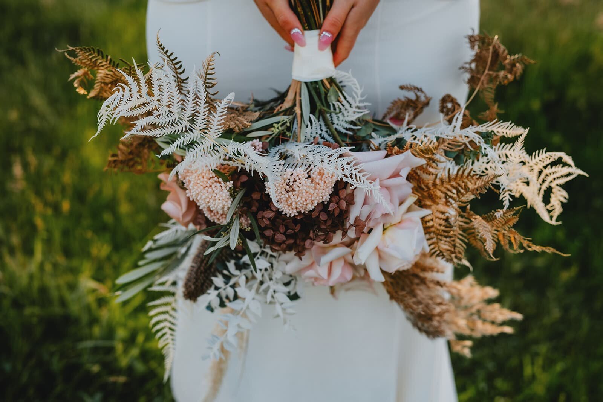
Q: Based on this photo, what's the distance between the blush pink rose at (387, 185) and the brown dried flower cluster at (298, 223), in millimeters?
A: 98 mm
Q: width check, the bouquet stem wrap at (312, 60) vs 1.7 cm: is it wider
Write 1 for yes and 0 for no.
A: 1
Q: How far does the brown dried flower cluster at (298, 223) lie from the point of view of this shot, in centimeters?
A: 75.9 cm
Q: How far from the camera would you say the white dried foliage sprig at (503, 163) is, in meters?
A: 0.797 m
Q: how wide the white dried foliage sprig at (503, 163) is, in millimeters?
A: 88 mm
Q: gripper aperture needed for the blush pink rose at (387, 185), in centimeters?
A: 10.0 cm
